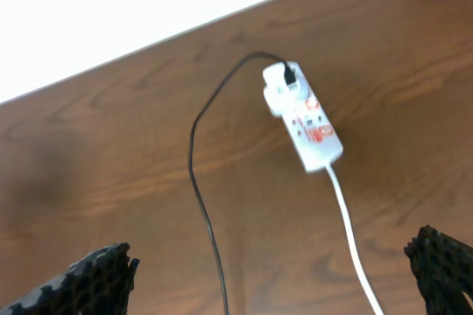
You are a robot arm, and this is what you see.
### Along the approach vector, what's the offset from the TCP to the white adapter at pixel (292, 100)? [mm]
367 mm

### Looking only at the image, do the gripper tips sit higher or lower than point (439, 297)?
higher

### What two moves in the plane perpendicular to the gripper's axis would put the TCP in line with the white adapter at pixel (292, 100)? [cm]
right by 4.6 cm, then down by 3.3 cm

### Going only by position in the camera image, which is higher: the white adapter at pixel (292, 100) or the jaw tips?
the white adapter at pixel (292, 100)

